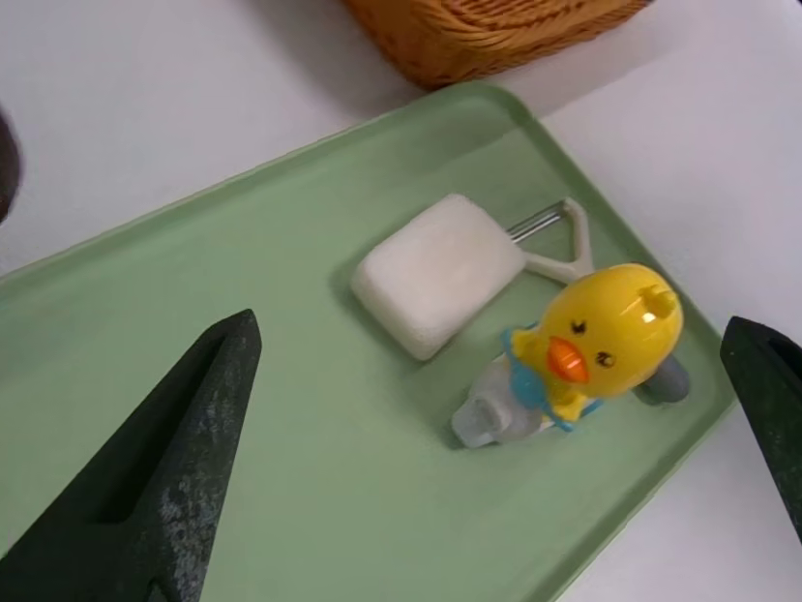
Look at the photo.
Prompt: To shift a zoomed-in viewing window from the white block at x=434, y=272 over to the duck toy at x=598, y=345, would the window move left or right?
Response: right

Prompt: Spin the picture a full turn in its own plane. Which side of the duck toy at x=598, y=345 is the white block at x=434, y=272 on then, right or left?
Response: left

